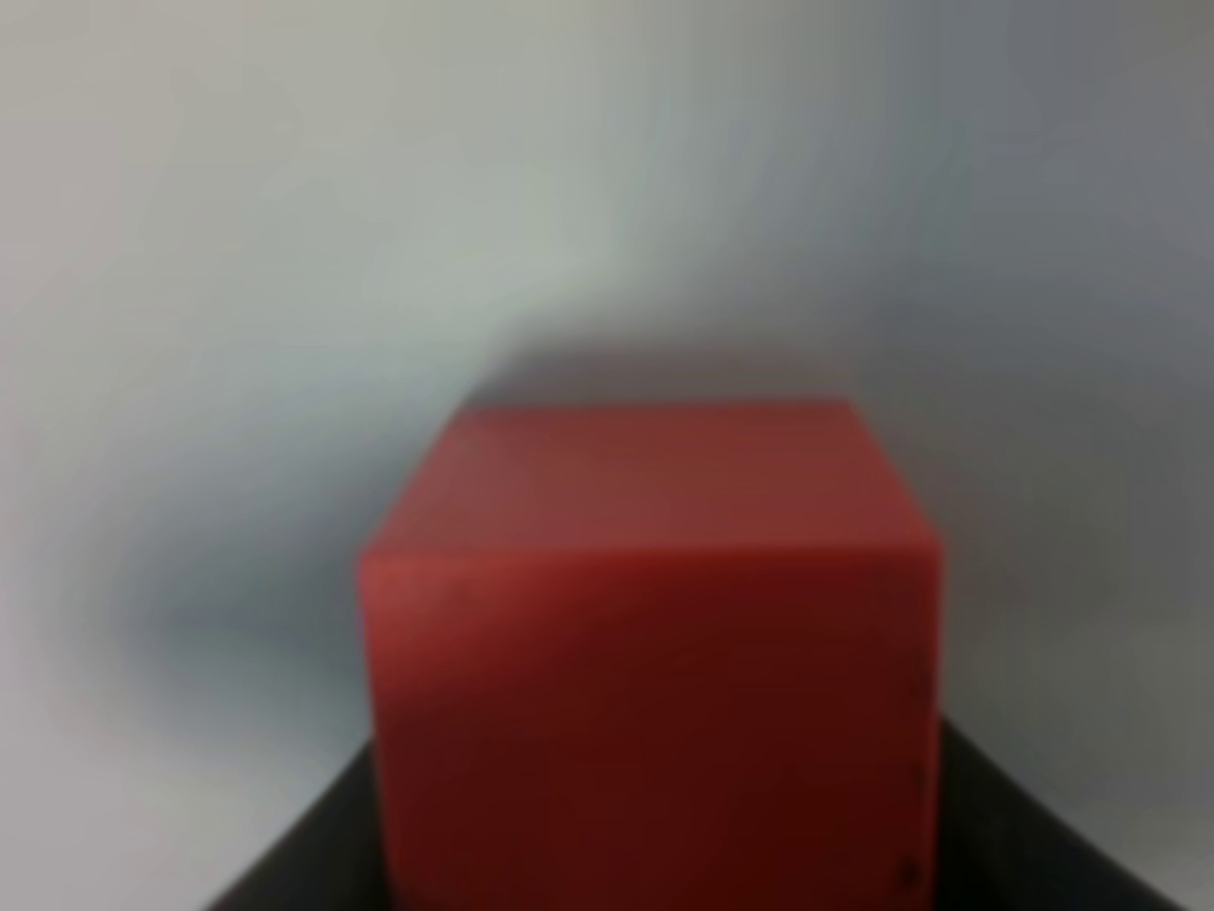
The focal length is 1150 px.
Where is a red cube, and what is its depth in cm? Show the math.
Pixel: (647, 653)
Edge pixels: (367, 655), (938, 655)
Size in pixels = 938 − 367 = 571 px
Real size ≈ 4.4 cm
Depth = focal length × real size ÷ size in pixels = 1150 × 4.4 ÷ 571 = 8.9 cm
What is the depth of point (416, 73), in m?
0.116
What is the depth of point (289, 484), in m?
0.131
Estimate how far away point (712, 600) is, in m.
0.088
